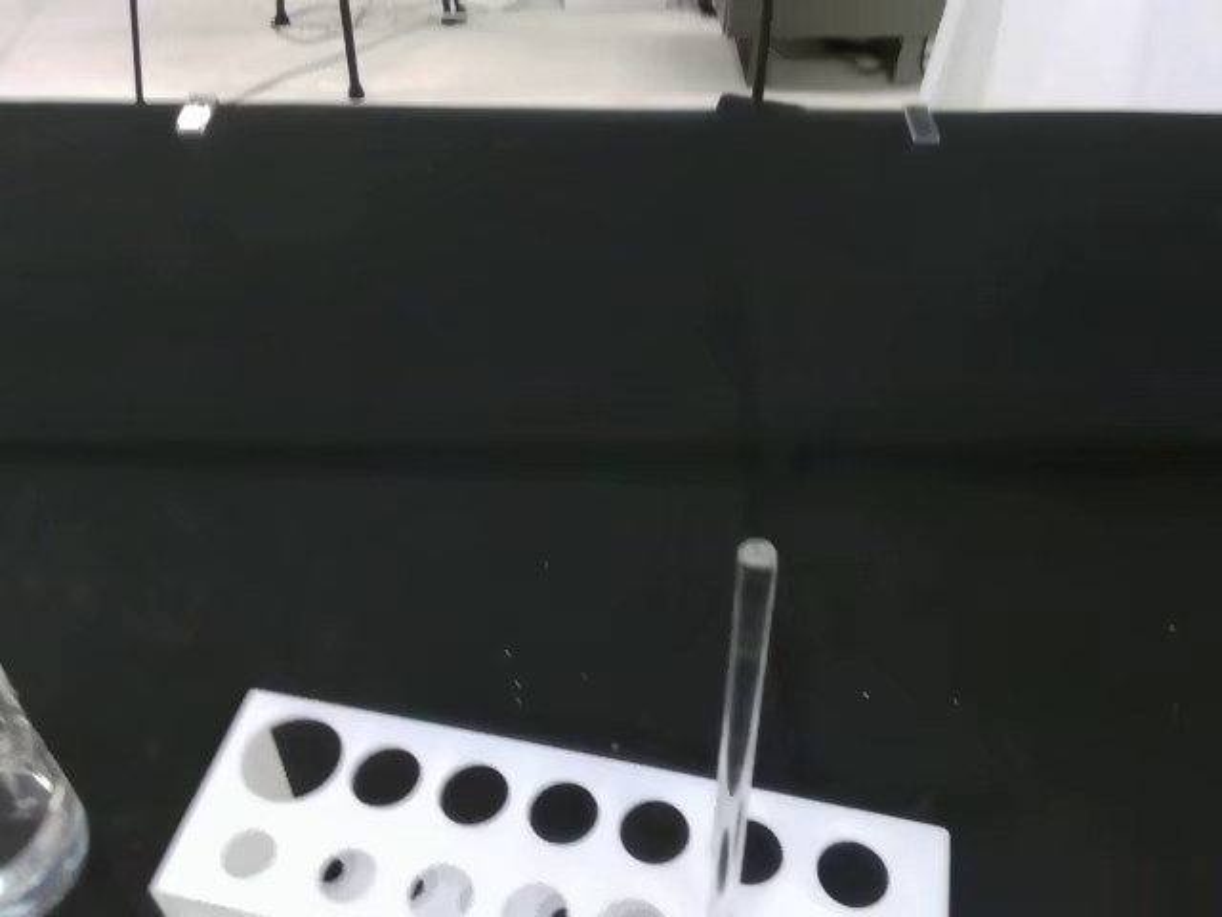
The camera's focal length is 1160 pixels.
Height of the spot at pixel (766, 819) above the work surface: 88 mm
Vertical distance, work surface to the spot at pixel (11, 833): 40 mm
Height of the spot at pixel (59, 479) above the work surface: 0 mm
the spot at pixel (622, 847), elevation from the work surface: 88 mm
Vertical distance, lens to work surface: 420 mm
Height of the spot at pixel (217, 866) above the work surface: 85 mm
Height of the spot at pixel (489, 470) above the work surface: 0 mm
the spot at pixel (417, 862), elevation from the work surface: 87 mm
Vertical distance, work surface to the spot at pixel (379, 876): 88 mm
